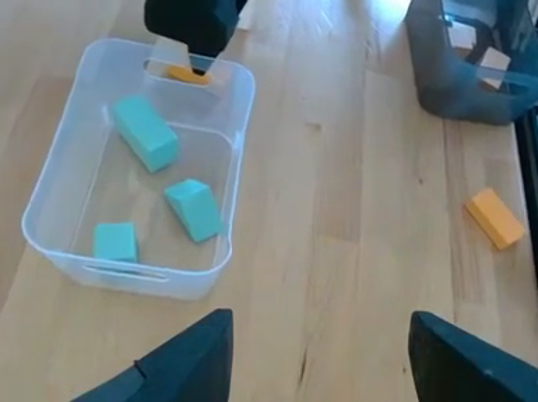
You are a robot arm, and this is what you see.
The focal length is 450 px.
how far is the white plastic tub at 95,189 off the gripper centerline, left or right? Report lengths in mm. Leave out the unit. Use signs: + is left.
+177

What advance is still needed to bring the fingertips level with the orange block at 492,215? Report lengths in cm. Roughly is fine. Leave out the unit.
36

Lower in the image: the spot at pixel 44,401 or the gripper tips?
the spot at pixel 44,401

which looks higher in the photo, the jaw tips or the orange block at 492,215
the orange block at 492,215

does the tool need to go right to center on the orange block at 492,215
yes

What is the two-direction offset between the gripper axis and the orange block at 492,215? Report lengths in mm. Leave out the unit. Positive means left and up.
-208, -64

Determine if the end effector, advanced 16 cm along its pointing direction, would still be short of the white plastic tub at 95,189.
yes

